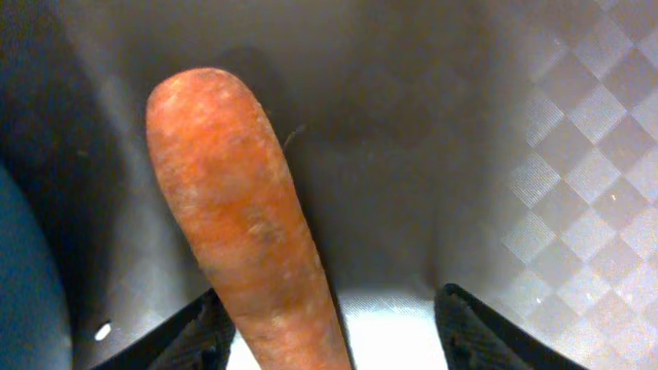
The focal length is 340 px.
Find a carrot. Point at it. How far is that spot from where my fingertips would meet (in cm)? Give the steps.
Where the fingertips would meet: pixel (328, 304), depth ≈ 9.5 cm
Carrot: pixel (222, 174), depth ≈ 6.4 cm
Forward = object depth − fingertip depth = 6.4 − 9.5 = -3.1 cm
Right of the fingertips ≈ -2.0 cm
Down from the fingertips ≈ -3.6 cm
Distance = √(forward² + right² + down²) = √((-3.1)² + (-2.0)² + (-3.6)²) = 5.2 cm
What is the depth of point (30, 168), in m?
0.094
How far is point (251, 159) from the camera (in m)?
0.066
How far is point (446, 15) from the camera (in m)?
0.087
